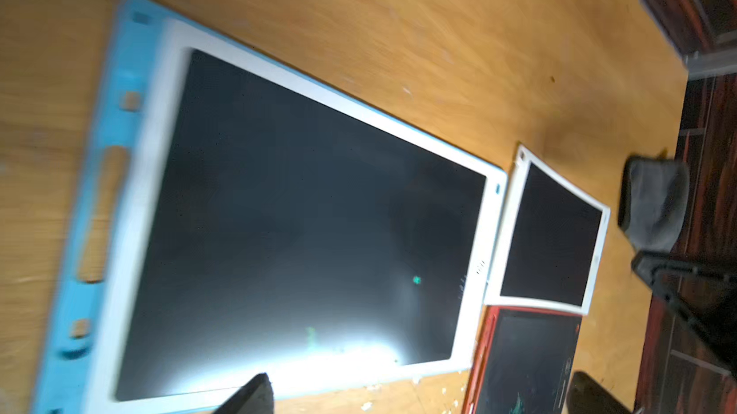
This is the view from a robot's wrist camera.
Straight-line distance, gripper fingertips to the white-framed tablet @ column 553, row 228? (Unit: centimeters) Digits only. 33.4
